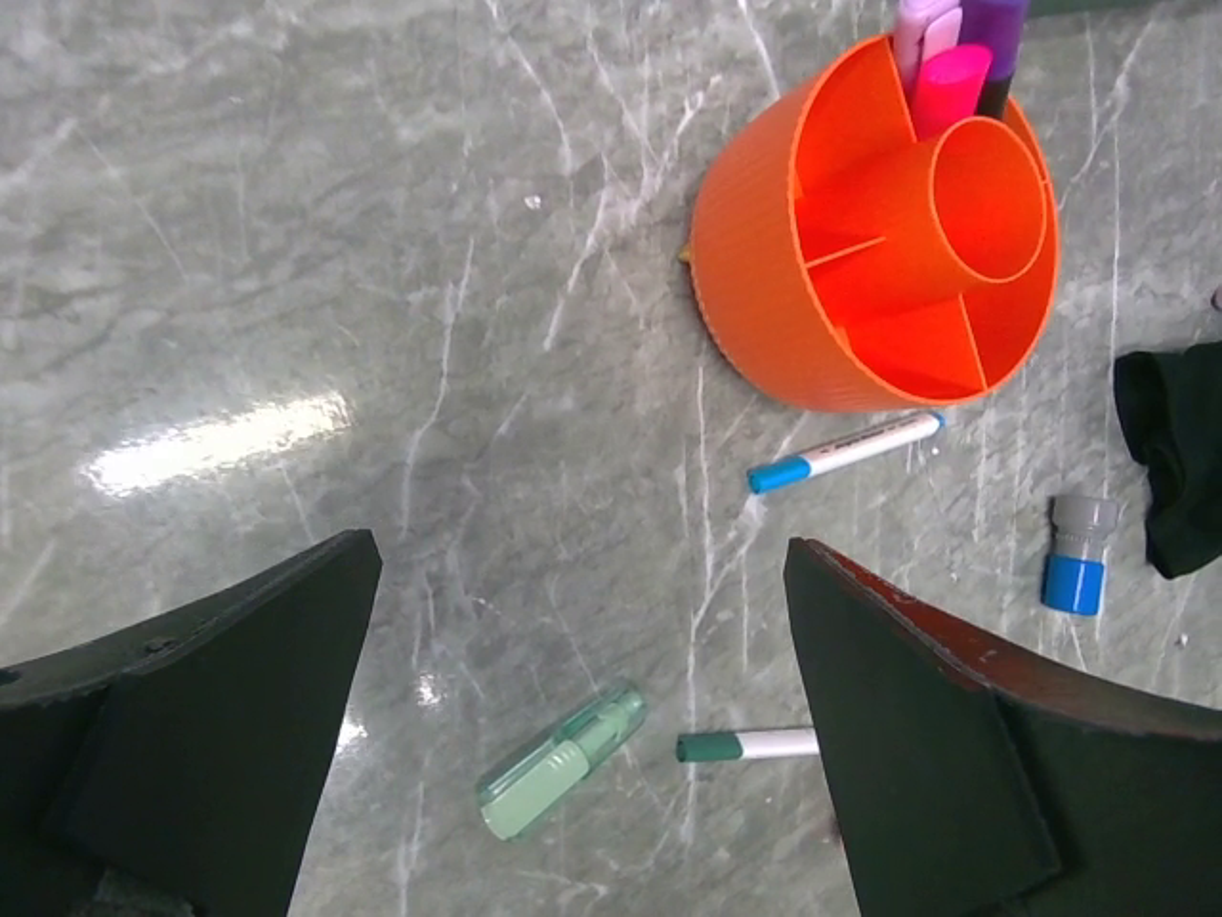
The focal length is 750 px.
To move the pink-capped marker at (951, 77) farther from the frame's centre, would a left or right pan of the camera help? Left.
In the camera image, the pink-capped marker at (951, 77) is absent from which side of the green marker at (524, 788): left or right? Left.
